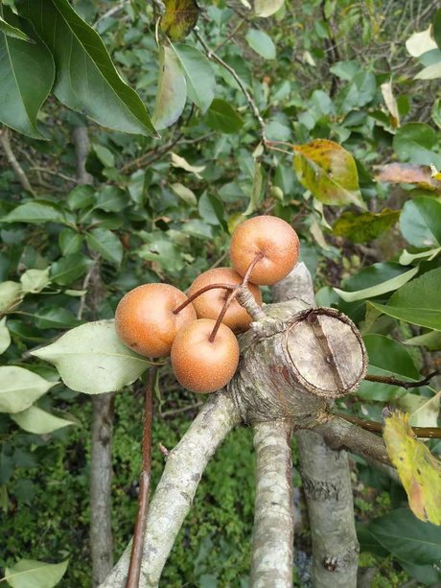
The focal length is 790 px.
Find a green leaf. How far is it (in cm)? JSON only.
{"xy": [94, 359], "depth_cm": 43.4}
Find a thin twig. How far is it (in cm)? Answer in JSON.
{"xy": [142, 488], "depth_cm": 38.4}
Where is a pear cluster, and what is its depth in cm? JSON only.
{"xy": [205, 306], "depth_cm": 42.6}
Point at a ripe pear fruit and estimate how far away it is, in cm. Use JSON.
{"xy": [151, 318], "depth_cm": 41.6}
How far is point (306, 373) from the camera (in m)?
0.385
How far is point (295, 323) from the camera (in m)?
0.389
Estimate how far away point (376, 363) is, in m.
0.494
